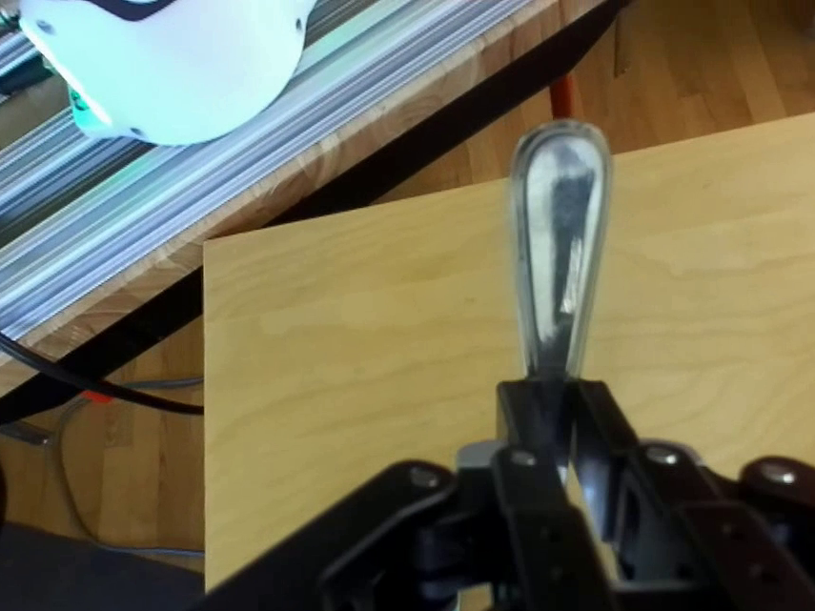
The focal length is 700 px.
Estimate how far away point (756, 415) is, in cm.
36.8
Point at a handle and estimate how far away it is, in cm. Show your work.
Position in the image: (562, 239)
Edge pixels: (548, 379), (563, 119)
Size in pixels = √((563 - 548)² + (379 - 119)²) = 260 px
Real size ≈ 6.0 cm
Depth = focal length · real size / size in pixels = 700 · 6.0 / 260 = 16.2 cm
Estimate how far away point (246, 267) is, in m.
0.457
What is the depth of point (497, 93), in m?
0.527
